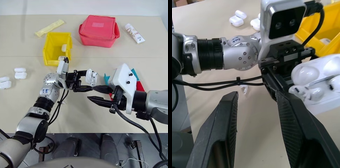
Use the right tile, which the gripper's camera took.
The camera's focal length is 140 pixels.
**Find which of pixel (193, 117) and pixel (211, 43) lies farther from the camera.**
pixel (193, 117)

**Find the real distance, not the image one, between pixel (181, 46) and pixel (178, 39).**
about 1.2 cm

**Determine the distance from pixel (330, 97) to pixel (283, 17).**
about 9.3 cm

**Along the viewing direction, how far away is pixel (283, 17)?**
about 14.7 cm

**From where the camera stands, is pixel (330, 97) or pixel (335, 18) closer?**
pixel (330, 97)

